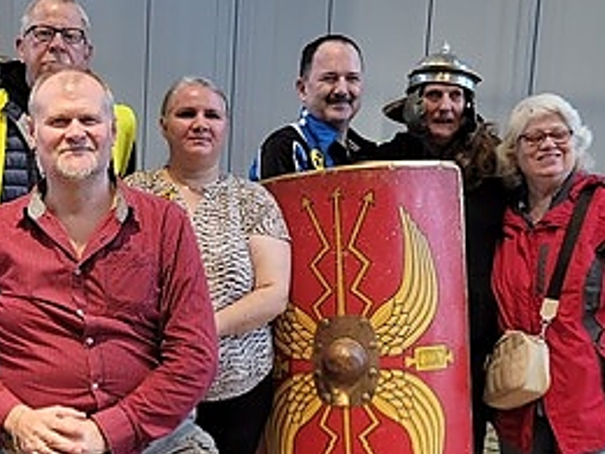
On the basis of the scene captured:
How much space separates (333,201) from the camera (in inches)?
103

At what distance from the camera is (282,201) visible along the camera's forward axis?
265 cm

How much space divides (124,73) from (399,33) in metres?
1.82

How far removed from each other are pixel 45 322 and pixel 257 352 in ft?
2.14

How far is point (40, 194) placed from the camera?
6.83 ft

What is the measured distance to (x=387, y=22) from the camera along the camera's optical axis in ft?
23.3

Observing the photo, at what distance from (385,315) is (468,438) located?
38 cm

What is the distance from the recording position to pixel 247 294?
8.12 ft

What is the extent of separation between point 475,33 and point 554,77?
1.68 feet

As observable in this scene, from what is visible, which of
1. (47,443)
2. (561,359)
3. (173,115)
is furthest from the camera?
(561,359)

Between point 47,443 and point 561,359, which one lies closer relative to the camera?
point 47,443

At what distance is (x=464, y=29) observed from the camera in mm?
6961

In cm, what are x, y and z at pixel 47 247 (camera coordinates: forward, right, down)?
(202, -45, 4)

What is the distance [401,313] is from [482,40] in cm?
453

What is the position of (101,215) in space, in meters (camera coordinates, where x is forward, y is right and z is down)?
(2.06, -0.36, -0.02)

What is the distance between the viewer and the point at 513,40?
6867 mm

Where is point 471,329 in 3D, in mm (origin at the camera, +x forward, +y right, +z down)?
(2953, 416, 257)

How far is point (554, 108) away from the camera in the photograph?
287 cm

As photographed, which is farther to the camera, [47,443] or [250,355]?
[250,355]

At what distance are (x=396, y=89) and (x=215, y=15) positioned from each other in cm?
123

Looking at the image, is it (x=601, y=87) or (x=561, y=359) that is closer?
(x=561, y=359)

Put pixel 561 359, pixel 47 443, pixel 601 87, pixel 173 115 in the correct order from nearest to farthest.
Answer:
pixel 47 443
pixel 173 115
pixel 561 359
pixel 601 87

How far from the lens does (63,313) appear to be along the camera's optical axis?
200cm
